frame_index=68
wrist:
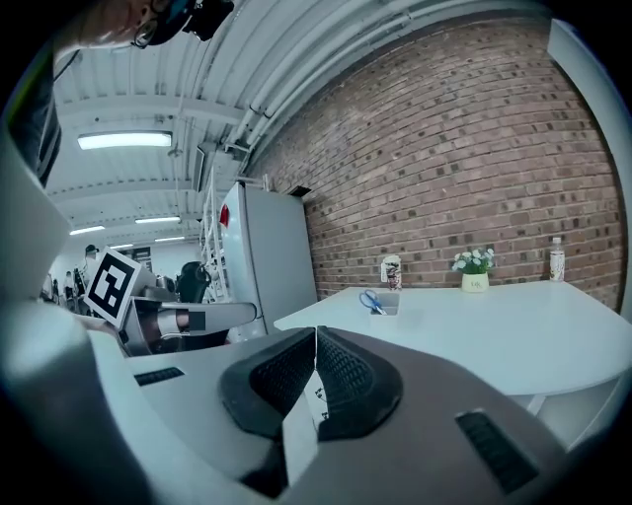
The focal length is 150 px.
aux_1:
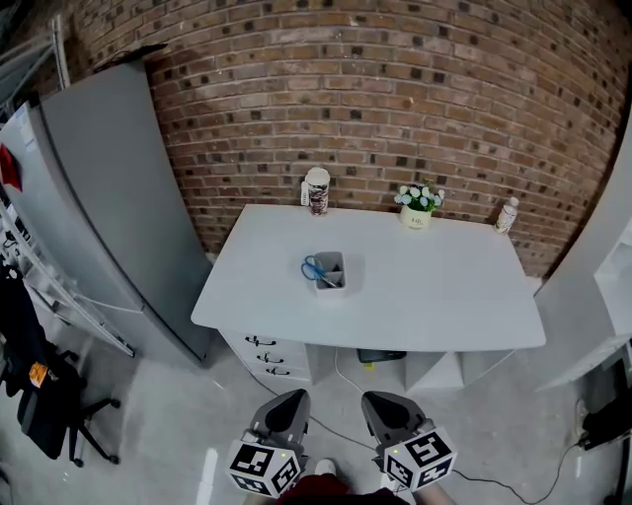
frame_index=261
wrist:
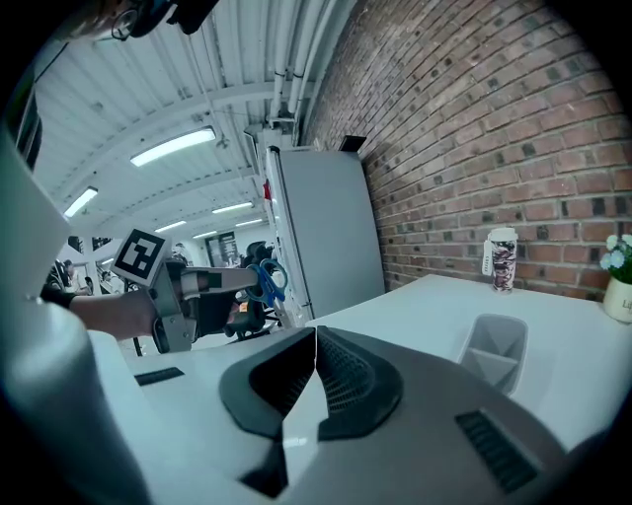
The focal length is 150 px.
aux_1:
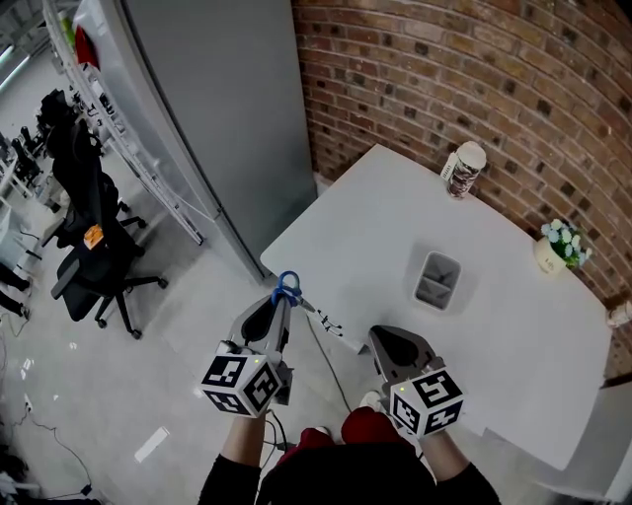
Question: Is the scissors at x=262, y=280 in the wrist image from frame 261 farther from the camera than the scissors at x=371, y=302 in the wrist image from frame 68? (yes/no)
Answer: No

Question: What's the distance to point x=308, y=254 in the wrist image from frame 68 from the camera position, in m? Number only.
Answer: 1.158

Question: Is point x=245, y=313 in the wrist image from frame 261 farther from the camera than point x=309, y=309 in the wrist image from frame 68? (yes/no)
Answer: Yes

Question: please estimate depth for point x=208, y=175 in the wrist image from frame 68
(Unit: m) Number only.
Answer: 1.992

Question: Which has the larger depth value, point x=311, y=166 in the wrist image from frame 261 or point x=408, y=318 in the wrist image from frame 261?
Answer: point x=311, y=166 in the wrist image from frame 261

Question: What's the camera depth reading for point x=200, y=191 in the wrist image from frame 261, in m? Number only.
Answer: 2.781

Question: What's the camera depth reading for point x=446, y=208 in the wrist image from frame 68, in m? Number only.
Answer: 0.566

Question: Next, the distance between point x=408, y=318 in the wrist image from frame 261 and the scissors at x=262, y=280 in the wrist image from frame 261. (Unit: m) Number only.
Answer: 0.378

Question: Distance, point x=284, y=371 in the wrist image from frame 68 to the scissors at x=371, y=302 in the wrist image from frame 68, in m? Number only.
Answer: 0.432

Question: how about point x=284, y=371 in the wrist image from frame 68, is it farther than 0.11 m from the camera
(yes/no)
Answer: No

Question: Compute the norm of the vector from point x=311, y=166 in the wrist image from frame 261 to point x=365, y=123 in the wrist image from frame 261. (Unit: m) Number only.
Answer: 0.464

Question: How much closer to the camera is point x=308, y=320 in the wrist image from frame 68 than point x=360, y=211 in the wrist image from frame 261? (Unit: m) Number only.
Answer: 0.217

